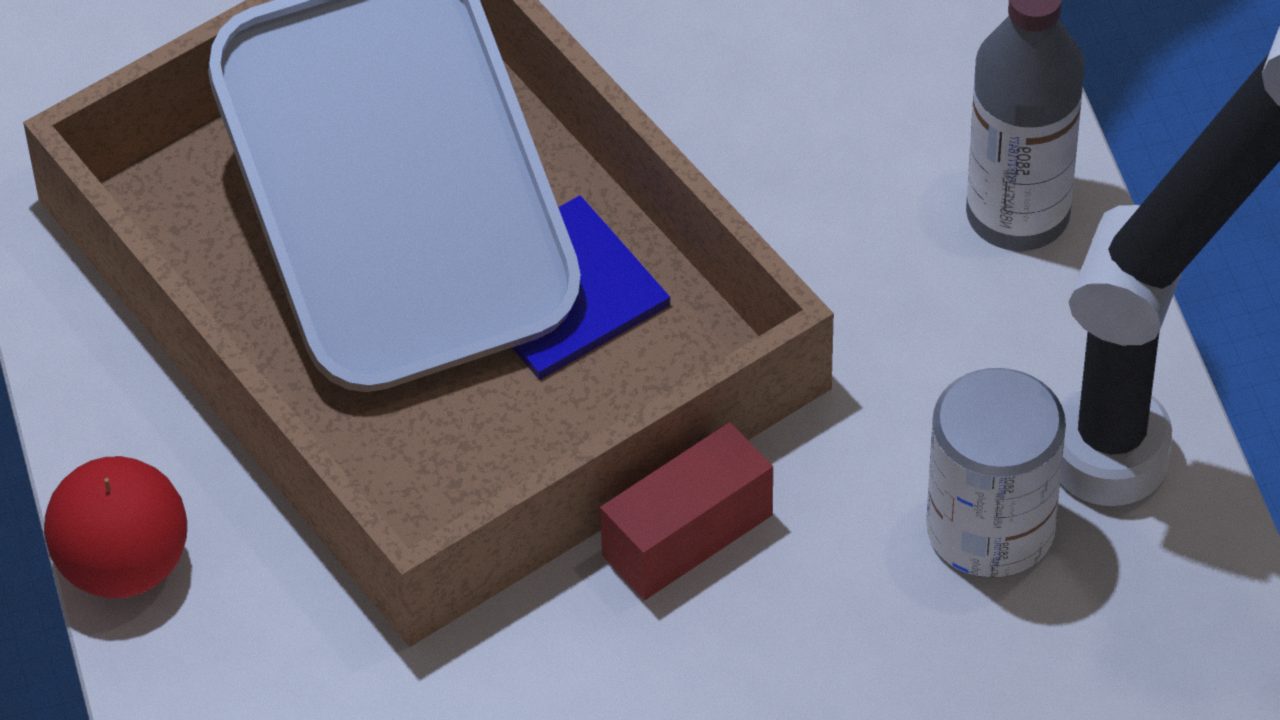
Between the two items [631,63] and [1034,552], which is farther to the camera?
[631,63]

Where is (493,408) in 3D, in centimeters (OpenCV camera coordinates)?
(-8.6, 2.8, 270.6)

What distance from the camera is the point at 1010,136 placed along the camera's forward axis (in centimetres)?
268.5

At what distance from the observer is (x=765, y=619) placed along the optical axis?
2.620 metres

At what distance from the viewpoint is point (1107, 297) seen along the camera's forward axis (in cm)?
251.0

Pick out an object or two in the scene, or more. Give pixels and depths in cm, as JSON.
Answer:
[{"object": "block", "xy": [687, 511], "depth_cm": 260.5}, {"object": "bottle", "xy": [1024, 128], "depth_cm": 267.6}]

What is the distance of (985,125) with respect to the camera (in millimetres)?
2693

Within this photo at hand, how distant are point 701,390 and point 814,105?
11.29 inches

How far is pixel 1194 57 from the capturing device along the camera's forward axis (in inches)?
149.24

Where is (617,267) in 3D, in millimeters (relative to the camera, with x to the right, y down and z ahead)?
(-13, -55, 2754)

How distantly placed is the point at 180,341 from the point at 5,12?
12.35 inches

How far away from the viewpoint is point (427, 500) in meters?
2.669

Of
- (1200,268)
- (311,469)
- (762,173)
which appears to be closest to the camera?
(311,469)

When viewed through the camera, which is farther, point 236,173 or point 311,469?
point 236,173

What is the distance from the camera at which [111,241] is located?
2.714 metres

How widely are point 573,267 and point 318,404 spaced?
6.69 inches

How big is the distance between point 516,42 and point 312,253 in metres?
0.207

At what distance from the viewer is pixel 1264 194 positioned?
3706 millimetres
